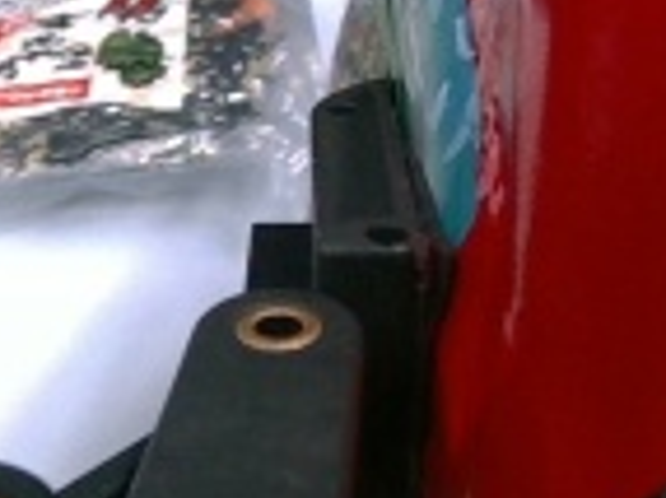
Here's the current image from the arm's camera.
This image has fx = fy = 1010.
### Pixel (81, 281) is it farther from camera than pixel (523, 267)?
Yes

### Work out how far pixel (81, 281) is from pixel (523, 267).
11.5 inches

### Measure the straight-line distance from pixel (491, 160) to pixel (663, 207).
0.7 inches

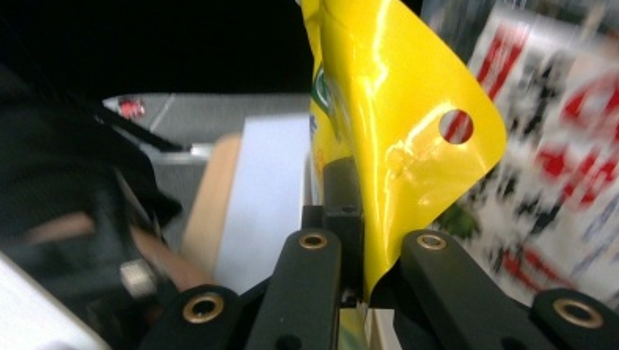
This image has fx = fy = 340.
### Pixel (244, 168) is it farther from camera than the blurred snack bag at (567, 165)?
Yes

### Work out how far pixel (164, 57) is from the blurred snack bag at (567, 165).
51.9 inches

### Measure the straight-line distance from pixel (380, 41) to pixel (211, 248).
9.8 inches

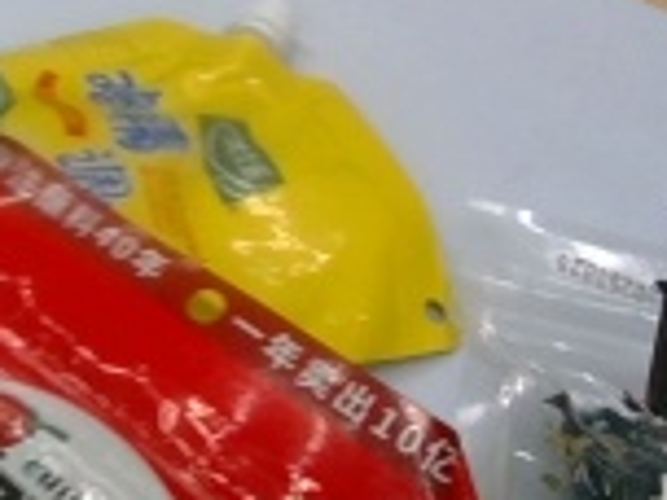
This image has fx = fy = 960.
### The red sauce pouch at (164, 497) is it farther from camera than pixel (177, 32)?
No

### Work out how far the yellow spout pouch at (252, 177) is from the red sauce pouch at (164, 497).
4.3 inches

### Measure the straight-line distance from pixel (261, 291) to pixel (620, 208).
5.0 inches

